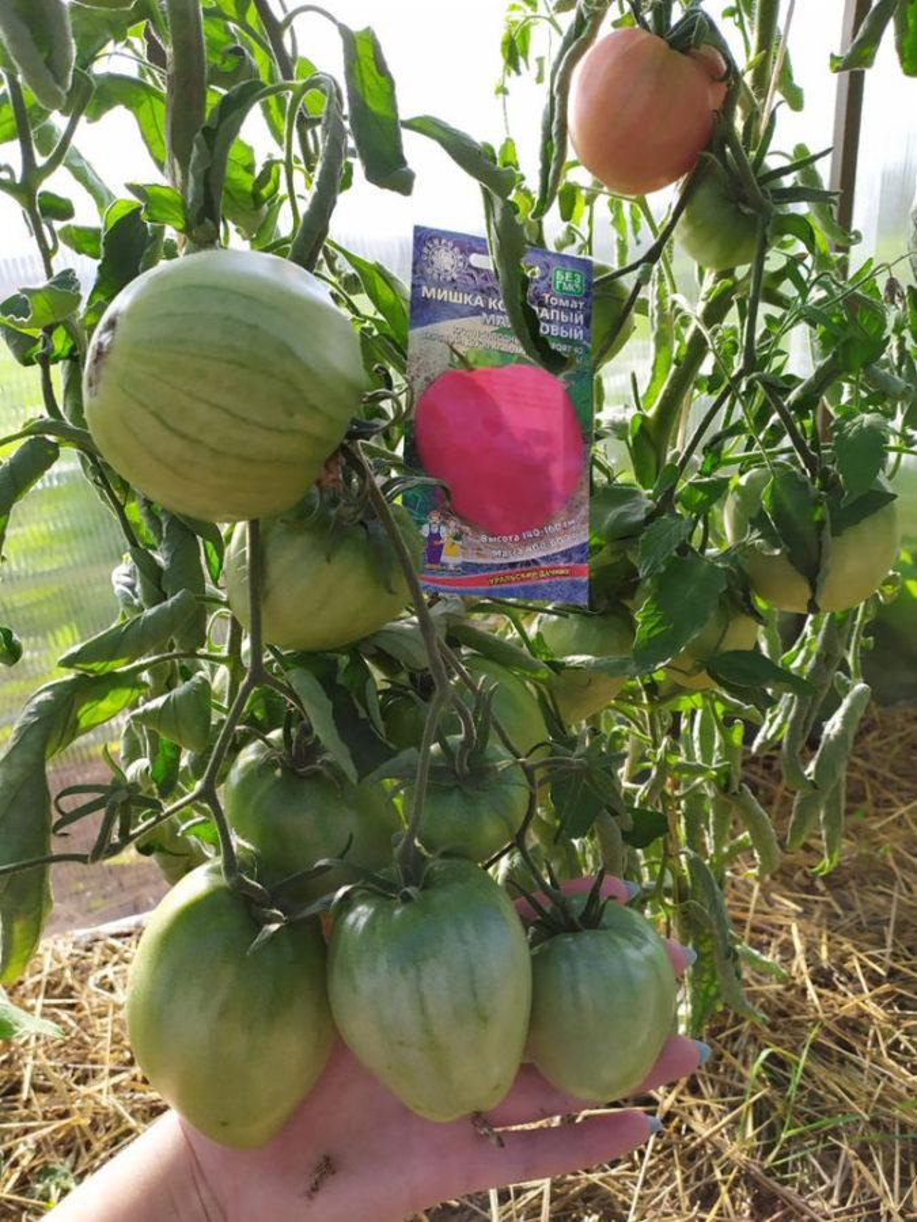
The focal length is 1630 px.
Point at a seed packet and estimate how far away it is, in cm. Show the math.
Location: (497, 427)
Endpoints: (481, 239), (514, 598)
Size in the image = √((514 - 481)² + (598 - 239)²) = 361 px
Real size ≈ 14.2 cm
Distance from the camera = focal length · real size / size in the image = 1630 · 14.2 / 361 = 64.1 cm
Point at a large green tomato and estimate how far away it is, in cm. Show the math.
Location: (228, 1010)
Endpoints: (193, 872), (261, 1143)
Size in the image = √((261 - 193)² + (1143 - 872)²) = 279 px
Real size ≈ 9.3 cm
Distance from the camera = focal length · real size / size in the image = 1630 · 9.3 / 279 = 54.3 cm
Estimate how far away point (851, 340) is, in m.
0.690
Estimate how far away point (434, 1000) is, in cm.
50.6
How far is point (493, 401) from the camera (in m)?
0.631
